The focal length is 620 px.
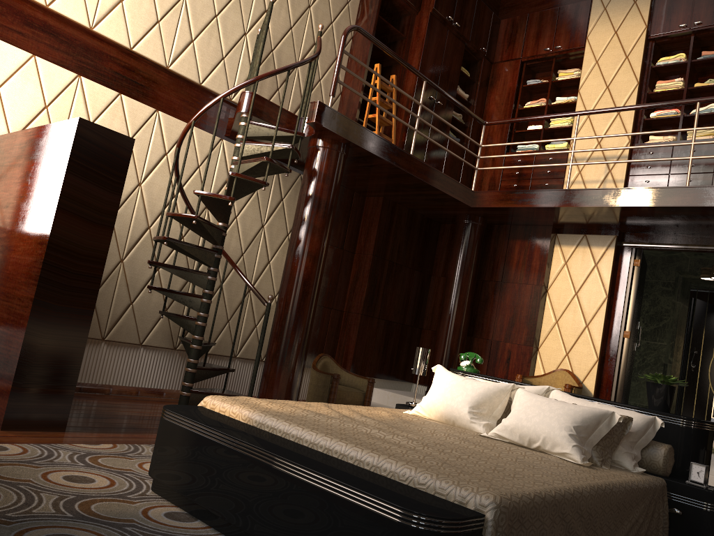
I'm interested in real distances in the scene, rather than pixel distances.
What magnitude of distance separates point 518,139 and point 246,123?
3.61m

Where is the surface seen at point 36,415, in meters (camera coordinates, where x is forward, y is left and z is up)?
(3.02, 1.56, -0.72)

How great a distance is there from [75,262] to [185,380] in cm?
153

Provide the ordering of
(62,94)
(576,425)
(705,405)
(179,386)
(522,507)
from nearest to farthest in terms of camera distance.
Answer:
(522,507) < (576,425) < (62,94) < (179,386) < (705,405)

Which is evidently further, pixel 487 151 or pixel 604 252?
pixel 487 151

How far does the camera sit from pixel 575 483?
2.20 metres

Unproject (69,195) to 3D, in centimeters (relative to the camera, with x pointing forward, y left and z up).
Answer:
(306, 143, 36)

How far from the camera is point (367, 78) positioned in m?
6.28

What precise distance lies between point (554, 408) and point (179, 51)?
3.79 metres

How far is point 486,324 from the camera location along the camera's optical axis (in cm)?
641

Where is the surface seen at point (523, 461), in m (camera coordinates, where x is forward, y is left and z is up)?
(2.40, -0.65, -0.75)

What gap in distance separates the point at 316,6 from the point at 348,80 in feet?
2.40

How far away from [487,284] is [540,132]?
1.81 m

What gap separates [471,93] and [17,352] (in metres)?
5.67

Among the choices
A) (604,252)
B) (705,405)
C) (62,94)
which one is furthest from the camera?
(705,405)

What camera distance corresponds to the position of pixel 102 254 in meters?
3.21

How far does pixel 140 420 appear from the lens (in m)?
3.78

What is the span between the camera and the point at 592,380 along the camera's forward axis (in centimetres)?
568

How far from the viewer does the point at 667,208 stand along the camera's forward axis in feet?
16.0

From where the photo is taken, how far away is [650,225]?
5.48 metres

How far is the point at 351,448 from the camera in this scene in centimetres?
210

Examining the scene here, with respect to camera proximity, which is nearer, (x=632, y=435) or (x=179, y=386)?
(x=632, y=435)
